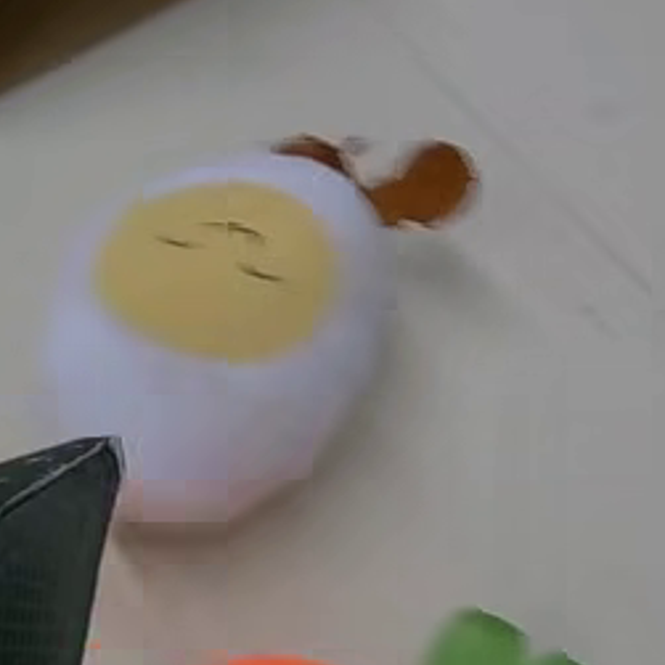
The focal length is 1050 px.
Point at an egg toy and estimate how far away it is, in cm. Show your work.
Position in the image: (218, 319)
Edge pixels: (93, 230), (372, 377)
Size in pixels = sqrt((372 - 93)^2 + (377 - 230)^2) = 315 px
True size: about 6.5 cm
Depth = focal length * true size / size in pixels = 1050 * 6.5 / 315 = 21.7 cm
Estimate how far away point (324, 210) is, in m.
0.225
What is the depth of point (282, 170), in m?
0.231
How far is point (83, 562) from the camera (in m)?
0.093
